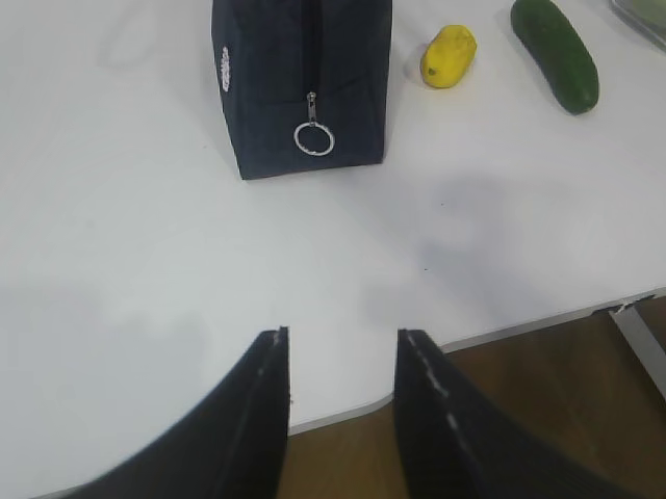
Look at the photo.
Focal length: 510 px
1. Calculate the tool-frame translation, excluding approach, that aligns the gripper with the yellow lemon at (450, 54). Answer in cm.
10.2 cm to the right and 5.6 cm up.
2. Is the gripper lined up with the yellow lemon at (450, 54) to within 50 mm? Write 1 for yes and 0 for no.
0
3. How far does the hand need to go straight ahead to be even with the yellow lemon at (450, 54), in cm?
39.5 cm.
